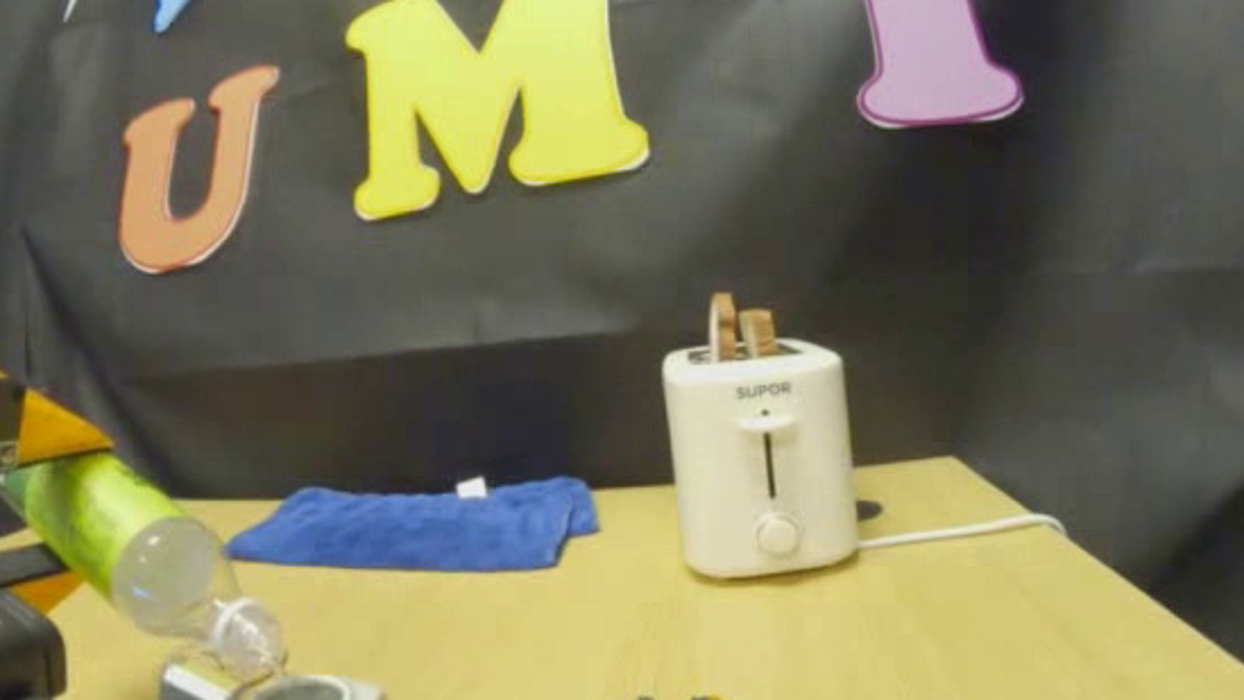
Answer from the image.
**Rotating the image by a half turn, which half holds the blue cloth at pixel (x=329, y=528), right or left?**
right

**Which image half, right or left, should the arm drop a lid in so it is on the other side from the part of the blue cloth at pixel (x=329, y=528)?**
right

